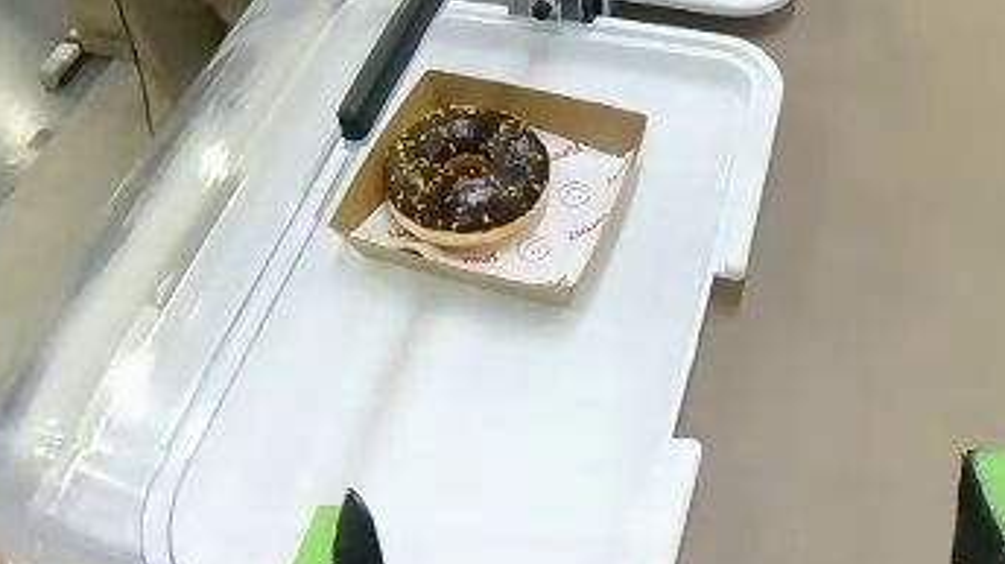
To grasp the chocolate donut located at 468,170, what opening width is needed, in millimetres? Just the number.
88

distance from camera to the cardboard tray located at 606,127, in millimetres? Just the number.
610

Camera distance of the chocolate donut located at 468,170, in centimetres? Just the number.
57.8

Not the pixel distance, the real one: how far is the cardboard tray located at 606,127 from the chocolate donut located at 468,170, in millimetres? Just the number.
87

